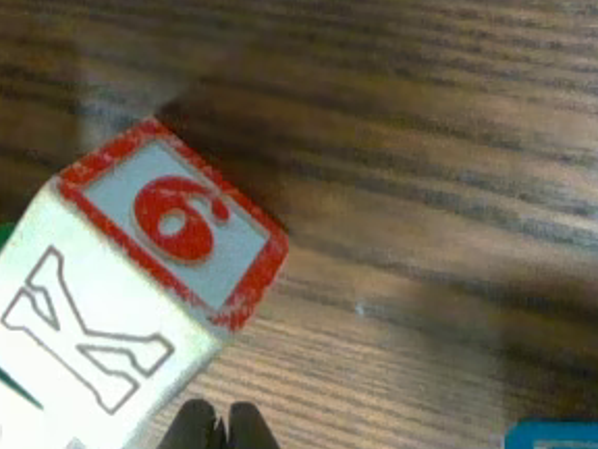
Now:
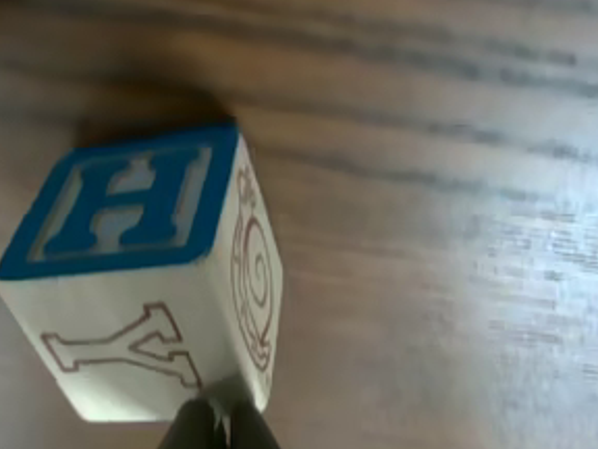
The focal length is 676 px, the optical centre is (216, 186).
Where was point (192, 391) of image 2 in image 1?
moved
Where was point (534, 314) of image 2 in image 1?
out of view
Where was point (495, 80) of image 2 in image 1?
out of view
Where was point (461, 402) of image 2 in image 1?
out of view
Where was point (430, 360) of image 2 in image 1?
out of view
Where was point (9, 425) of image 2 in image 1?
out of view
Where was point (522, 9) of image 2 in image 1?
out of view
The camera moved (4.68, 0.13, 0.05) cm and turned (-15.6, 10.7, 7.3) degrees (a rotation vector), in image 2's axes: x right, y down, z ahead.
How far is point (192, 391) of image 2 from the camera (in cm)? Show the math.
Match in image 1: it moved, so can't triangulate
Depth ≈ 9.0 cm
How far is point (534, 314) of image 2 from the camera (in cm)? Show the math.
Match in image 1: out of view, so can't triangulate
Depth ≈ 11.4 cm
